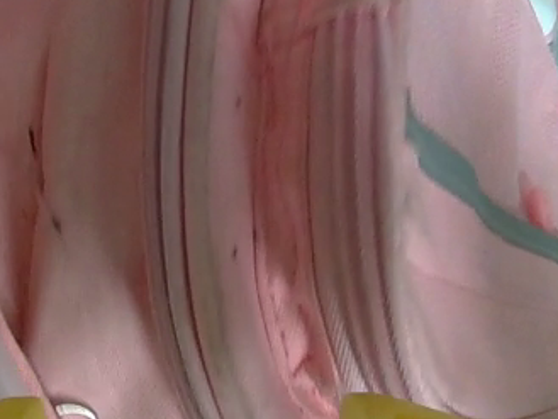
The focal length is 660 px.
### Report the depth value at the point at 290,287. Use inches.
Around 4.9 in

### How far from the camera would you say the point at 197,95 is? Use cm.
Around 11.2 cm

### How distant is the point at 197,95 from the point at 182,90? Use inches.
Around 0.1 in

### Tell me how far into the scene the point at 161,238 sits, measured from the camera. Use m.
Around 0.115 m

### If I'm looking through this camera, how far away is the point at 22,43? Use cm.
Around 14.3 cm

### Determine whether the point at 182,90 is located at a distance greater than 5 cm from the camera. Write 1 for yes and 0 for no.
1

